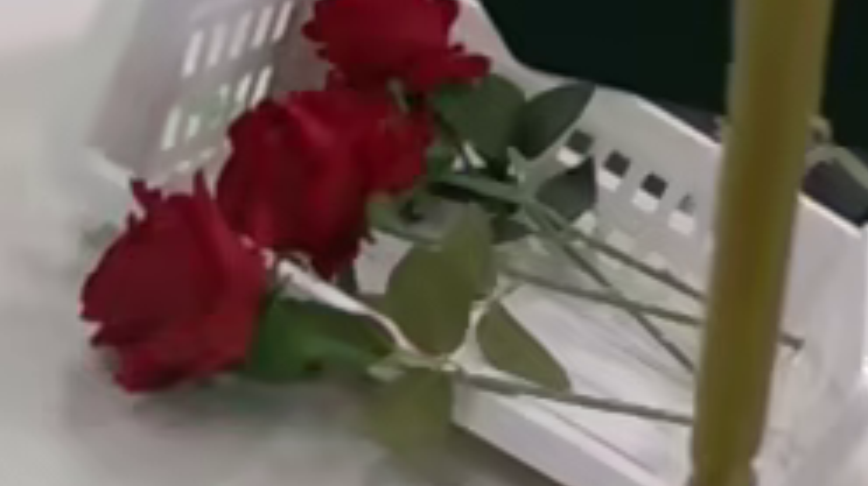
(1) Which way in the image, up or down, should the robot move the red flower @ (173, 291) to put it at the red bloom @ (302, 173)?
Solution: up
(2) Left or right: in which direction does the red flower need to move to be horizontally centred, with the camera kept still?
Solution: right
(3) Horizontally speaking, does the red bloom need to move left or right to be in the middle of the image?
Solution: right
(4) Is the red flower too wide to be grasped by fingers that can open only to 1 inch? Write 1 for yes and 0 for no.
Solution: 1
